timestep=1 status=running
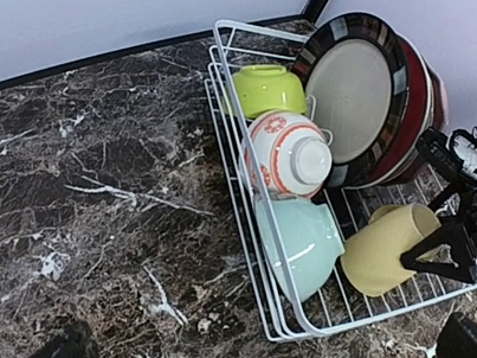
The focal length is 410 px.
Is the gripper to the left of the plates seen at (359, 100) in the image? yes
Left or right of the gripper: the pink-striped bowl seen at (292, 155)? right
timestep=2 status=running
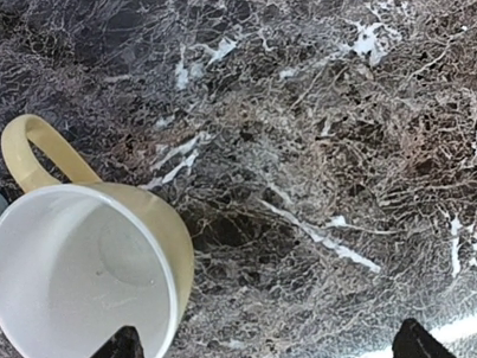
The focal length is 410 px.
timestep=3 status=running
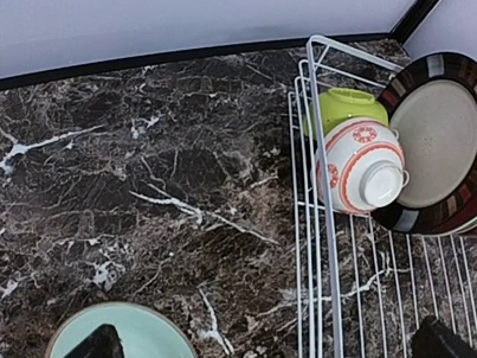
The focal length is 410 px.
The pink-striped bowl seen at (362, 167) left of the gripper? no
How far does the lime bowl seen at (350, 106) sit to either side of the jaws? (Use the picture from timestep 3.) right: 3.8 inches
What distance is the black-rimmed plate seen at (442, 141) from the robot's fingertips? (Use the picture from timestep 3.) 15.9 inches
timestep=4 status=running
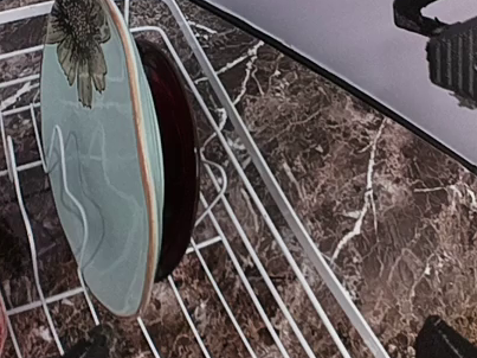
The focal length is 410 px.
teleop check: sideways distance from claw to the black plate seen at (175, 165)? left: 1.9 inches
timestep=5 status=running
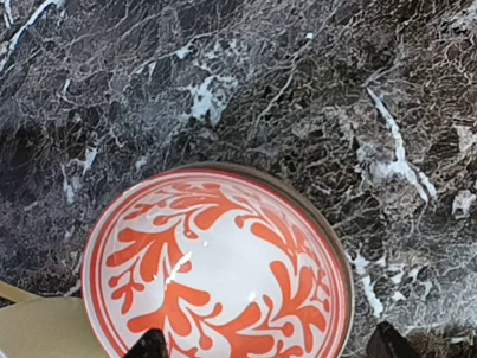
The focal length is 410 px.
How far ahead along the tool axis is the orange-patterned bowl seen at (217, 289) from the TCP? 3.4 inches
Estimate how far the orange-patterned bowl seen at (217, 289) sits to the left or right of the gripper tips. left: 1.0 inches
